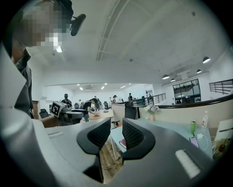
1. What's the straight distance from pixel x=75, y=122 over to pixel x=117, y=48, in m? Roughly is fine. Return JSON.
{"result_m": 2.95}
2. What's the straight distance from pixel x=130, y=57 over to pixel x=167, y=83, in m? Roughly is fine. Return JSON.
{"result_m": 5.97}
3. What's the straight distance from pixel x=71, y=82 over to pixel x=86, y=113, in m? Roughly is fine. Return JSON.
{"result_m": 2.66}
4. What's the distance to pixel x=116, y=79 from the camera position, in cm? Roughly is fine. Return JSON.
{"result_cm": 301}
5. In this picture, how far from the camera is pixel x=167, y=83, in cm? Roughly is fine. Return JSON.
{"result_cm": 526}
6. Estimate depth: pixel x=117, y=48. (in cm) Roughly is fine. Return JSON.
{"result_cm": 220}
